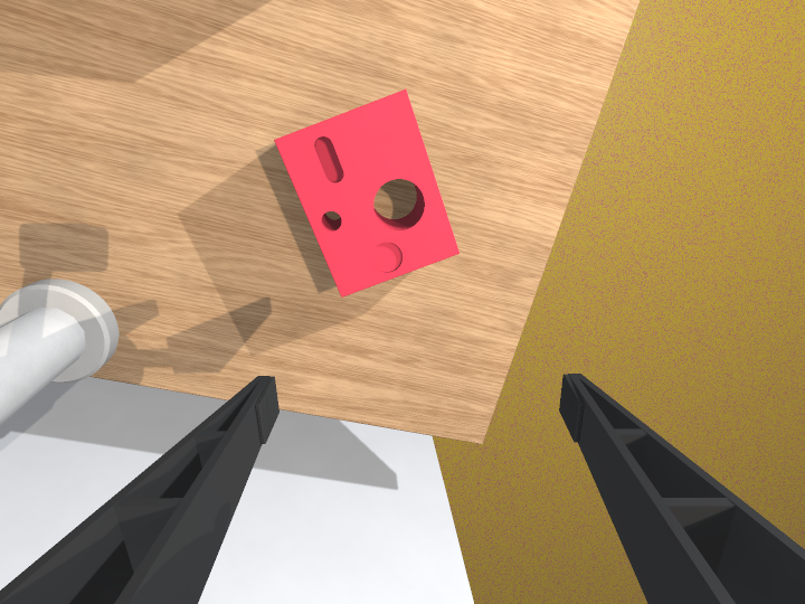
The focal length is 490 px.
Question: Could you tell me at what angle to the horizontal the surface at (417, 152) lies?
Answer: around 0°

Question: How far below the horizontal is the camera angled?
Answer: around 70°

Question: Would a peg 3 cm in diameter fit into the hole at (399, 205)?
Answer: yes

